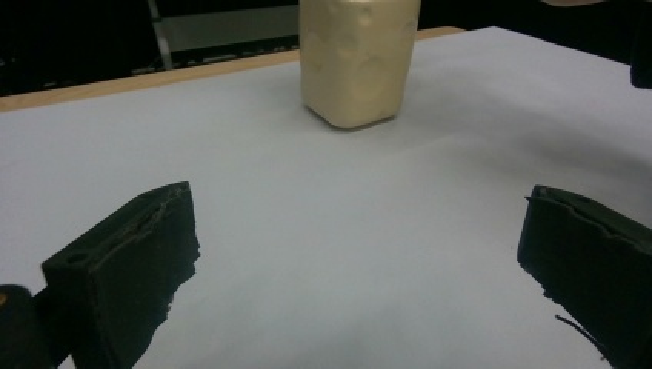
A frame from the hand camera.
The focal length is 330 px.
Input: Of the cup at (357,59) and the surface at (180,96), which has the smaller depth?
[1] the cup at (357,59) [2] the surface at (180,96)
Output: [1]
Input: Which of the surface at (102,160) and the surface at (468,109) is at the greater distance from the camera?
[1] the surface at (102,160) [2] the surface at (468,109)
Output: [2]
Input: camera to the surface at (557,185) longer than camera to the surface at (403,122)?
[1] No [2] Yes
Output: [1]
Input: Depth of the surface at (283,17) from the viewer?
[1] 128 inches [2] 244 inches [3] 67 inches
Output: [3]
